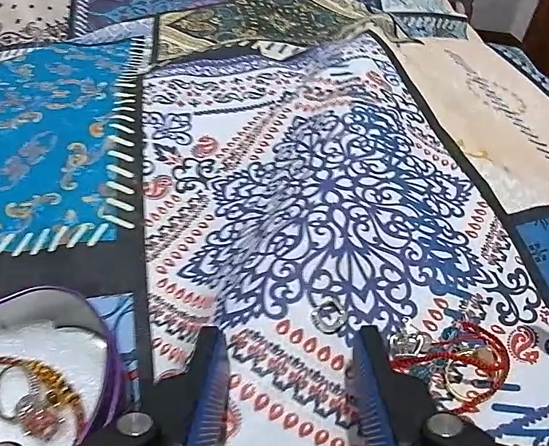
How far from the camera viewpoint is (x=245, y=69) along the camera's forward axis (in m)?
0.29

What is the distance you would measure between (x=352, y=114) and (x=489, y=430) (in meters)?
0.16

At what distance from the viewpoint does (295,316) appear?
145 millimetres

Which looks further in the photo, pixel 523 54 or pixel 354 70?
pixel 523 54

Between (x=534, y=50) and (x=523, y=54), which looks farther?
(x=534, y=50)

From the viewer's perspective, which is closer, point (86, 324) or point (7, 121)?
point (86, 324)

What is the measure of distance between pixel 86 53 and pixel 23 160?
175mm

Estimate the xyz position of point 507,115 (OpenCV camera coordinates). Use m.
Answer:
(0.173, -0.081, 0.297)

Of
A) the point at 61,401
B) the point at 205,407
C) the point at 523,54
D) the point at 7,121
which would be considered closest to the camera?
the point at 205,407

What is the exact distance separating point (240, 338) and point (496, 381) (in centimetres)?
8.6

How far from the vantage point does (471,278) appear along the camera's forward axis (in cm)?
15.9

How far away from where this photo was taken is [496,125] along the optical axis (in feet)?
0.91

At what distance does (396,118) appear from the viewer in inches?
8.79

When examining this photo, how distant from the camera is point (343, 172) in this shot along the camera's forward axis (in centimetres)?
18.8

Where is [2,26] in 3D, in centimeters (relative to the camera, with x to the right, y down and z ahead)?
(-31.4, -22.4, 41.1)

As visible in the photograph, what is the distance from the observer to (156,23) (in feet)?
1.31

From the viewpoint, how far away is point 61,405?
0.13 meters

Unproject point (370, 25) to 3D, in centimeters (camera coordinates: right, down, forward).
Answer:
(7.5, -15.6, 32.6)

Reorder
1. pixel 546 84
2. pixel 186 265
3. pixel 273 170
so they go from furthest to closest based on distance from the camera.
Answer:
pixel 546 84 → pixel 273 170 → pixel 186 265

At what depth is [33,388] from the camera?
0.425ft

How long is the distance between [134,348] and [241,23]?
0.33 metres

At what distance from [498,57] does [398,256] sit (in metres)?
0.33

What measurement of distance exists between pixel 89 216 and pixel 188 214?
0.167 feet
